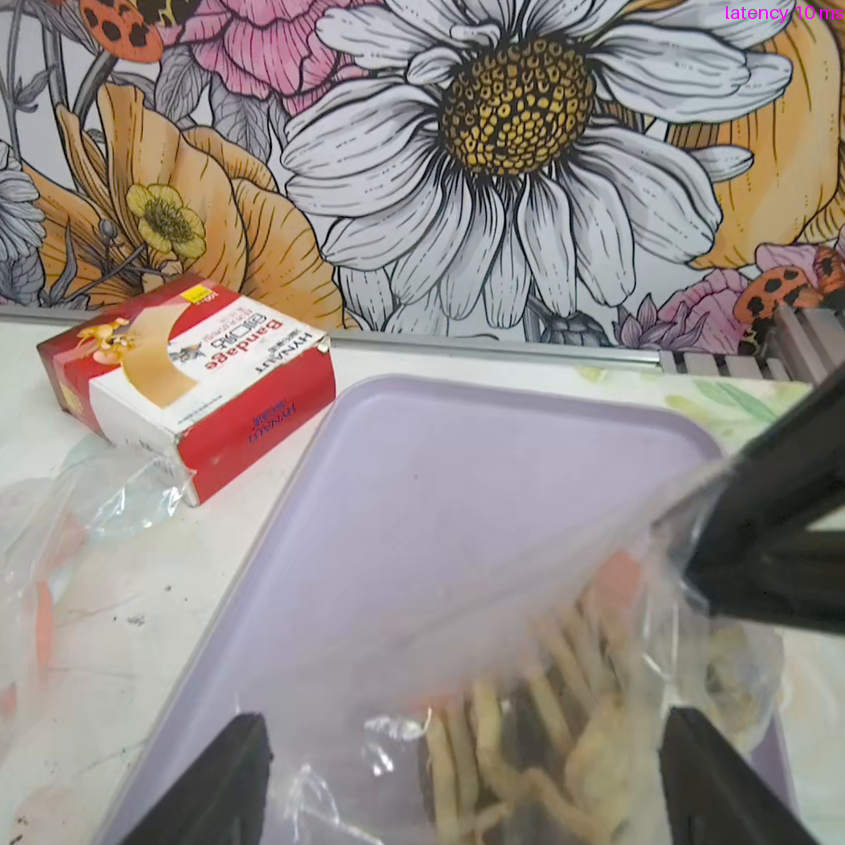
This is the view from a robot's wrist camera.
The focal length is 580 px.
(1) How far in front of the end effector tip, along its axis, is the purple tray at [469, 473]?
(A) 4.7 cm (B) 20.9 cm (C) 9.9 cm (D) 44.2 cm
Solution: (B) 20.9 cm
